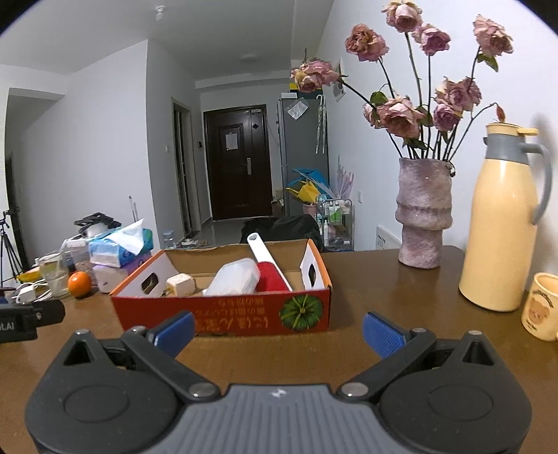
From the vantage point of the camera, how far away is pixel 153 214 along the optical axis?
8.562 feet

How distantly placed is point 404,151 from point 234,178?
3959 millimetres

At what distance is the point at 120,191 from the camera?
8.172ft

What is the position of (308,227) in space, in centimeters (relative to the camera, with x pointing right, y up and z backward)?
(17.5, 15.3, -160.7)

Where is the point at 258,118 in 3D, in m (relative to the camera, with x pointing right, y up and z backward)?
(-0.384, 2.444, -4.295)

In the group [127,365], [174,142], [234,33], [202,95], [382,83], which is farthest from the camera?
[202,95]

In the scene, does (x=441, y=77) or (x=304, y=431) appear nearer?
(x=304, y=431)

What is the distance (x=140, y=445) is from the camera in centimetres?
3.4

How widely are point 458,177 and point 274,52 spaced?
11.901 ft

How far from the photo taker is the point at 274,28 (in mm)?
2267

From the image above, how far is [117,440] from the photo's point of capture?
33mm

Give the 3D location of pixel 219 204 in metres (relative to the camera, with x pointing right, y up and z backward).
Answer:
(-1.147, 0.904, -4.792)

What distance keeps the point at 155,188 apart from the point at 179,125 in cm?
148.3

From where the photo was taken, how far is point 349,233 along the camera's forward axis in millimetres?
2099

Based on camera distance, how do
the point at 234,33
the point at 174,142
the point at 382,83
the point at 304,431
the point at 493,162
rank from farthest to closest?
the point at 174,142 > the point at 234,33 > the point at 382,83 > the point at 493,162 > the point at 304,431

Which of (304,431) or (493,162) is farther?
(493,162)

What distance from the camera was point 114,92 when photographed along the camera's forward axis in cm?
211.2

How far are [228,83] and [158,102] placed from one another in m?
1.879

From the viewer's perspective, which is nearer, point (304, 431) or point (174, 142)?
point (304, 431)

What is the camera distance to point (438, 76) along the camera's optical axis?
2.095 feet

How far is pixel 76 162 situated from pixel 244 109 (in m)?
3.069

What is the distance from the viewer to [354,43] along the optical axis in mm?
325

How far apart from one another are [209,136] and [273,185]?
1.546 m
